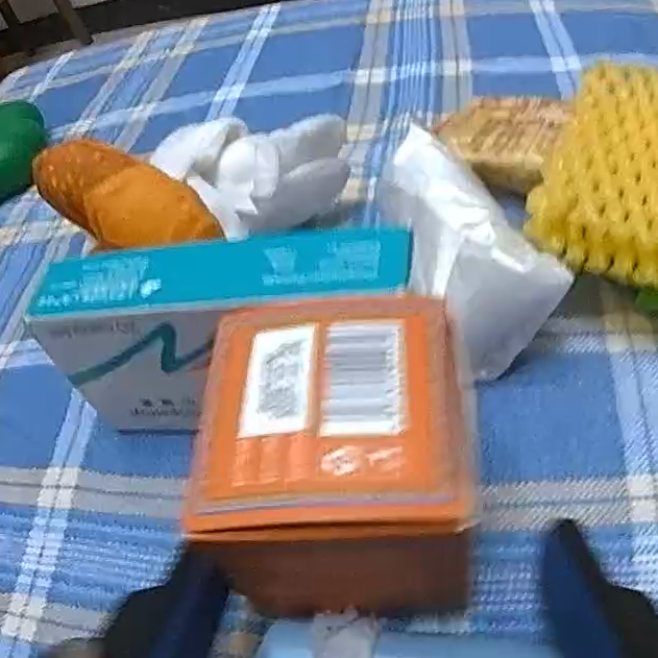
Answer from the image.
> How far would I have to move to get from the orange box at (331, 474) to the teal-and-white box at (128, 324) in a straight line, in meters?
0.062 m
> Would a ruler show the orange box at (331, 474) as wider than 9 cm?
nope
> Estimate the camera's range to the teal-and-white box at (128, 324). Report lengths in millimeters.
127 mm
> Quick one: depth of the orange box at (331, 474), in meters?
0.093 m
